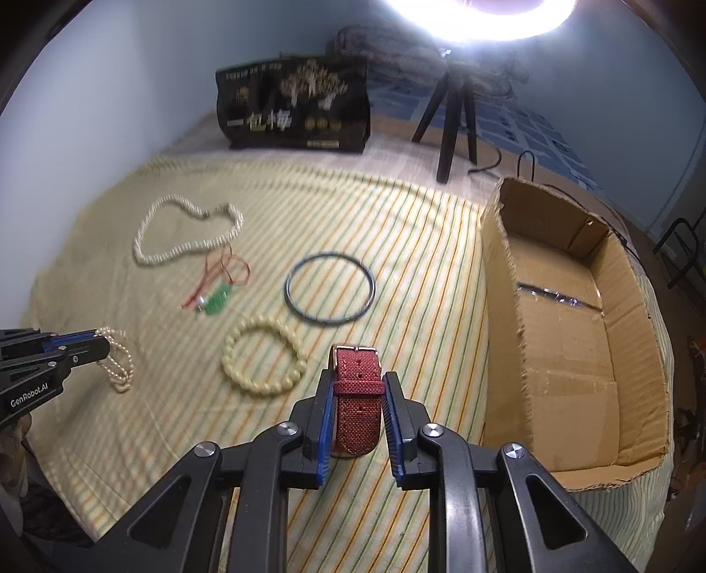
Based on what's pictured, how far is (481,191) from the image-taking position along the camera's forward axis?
314mm

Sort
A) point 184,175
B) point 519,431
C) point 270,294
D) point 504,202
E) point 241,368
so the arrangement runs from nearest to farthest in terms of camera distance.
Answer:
point 519,431
point 241,368
point 270,294
point 504,202
point 184,175

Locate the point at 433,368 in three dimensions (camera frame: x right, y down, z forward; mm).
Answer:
(55, 43, 180)

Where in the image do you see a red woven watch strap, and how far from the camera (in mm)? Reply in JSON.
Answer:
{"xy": [357, 396], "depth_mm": 110}

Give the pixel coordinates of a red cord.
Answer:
(216, 300)

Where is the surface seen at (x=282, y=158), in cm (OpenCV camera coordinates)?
(-10.4, -21.0, 33.5)

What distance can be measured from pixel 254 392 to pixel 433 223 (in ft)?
0.74

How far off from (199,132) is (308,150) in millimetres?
314

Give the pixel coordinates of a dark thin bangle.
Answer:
(328, 289)

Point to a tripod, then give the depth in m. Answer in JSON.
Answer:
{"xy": [452, 118], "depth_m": 0.275}

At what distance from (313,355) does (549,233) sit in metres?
0.28

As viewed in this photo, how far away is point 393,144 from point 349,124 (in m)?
0.09

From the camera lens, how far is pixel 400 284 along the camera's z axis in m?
0.22

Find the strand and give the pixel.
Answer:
[118,361]

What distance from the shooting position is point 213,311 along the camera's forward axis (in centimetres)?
19.9

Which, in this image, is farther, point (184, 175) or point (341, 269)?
point (184, 175)

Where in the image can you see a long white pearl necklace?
(185,235)

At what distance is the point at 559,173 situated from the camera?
0.44 metres

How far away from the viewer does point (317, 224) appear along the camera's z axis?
0.26m

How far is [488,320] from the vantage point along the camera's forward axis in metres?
0.20

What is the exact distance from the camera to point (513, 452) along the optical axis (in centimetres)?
6.5

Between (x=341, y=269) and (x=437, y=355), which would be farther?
(x=341, y=269)

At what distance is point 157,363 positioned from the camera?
17.3 cm
